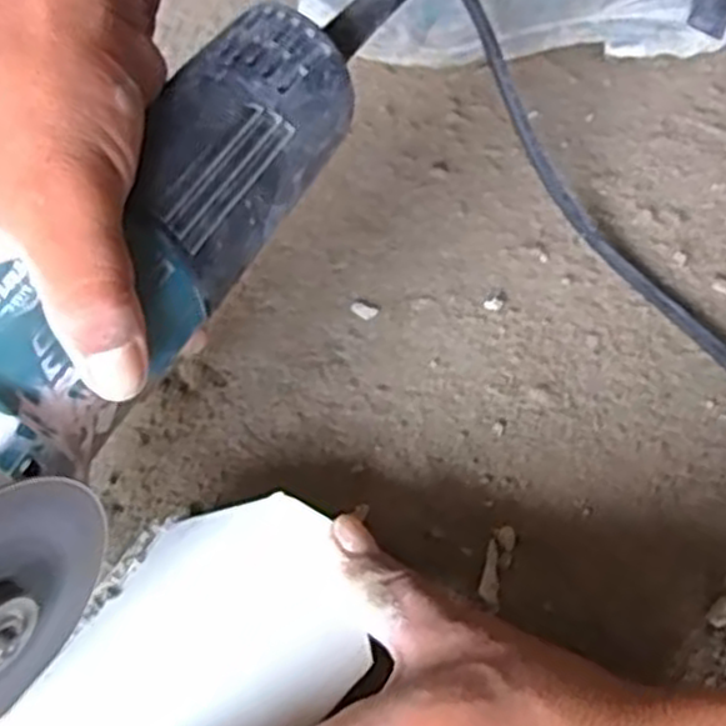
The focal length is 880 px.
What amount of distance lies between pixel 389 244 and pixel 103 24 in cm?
20.0

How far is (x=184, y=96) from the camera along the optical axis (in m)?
0.296

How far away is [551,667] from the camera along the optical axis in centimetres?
23.3

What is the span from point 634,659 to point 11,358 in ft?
0.729

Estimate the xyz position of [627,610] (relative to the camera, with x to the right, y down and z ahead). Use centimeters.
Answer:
(9.3, 8.7, 30.7)

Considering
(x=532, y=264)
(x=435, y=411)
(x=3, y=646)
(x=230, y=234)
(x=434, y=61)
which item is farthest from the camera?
(x=434, y=61)

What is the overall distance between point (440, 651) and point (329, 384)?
6.01 inches

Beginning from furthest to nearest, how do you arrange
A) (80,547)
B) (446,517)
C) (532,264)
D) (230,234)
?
1. (532,264)
2. (446,517)
3. (230,234)
4. (80,547)

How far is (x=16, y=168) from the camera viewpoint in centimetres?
24.5

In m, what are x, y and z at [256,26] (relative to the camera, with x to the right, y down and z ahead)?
(-0.036, -0.112, 0.313)

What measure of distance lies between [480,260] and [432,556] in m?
0.164

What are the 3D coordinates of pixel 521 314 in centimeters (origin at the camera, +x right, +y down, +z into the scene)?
(7.1, -2.1, 40.6)

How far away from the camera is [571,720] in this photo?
21.8cm

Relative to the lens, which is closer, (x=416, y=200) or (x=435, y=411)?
(x=435, y=411)

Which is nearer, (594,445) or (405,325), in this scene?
(594,445)

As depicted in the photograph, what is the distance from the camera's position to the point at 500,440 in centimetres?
35.8

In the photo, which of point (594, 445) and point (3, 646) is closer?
point (3, 646)

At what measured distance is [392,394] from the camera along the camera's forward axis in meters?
0.375

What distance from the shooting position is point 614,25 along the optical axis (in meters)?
0.524

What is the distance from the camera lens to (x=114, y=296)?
0.795 feet

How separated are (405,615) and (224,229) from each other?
0.137 m

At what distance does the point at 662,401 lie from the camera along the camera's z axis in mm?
373

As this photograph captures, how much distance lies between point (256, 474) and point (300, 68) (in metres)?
0.148
